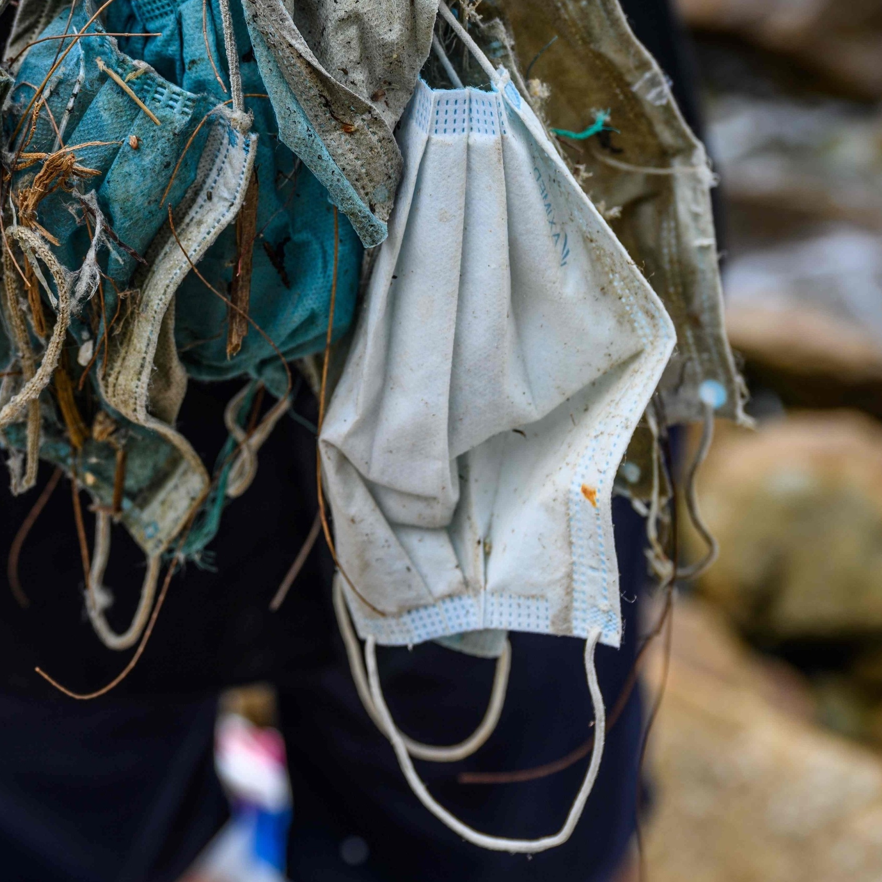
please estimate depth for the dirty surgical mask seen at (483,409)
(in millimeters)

532 mm.

